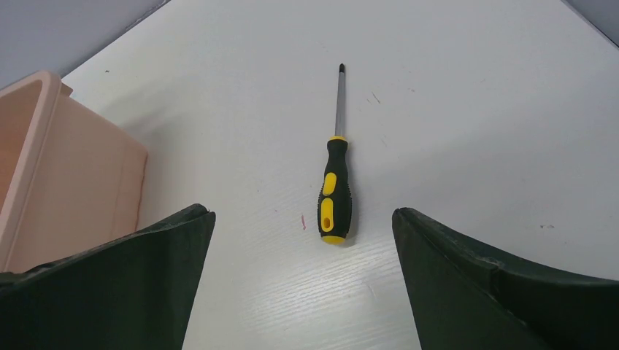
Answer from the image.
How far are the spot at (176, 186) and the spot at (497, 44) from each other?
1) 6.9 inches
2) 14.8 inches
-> 2
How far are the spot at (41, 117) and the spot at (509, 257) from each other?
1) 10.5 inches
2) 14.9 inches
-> 2
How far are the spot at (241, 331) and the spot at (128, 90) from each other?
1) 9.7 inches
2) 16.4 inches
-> 2
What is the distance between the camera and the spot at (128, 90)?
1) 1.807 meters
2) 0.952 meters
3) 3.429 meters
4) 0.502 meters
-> 4
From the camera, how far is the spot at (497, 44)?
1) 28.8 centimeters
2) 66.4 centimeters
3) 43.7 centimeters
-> 1
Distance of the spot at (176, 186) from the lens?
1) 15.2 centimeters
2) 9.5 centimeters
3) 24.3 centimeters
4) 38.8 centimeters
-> 4
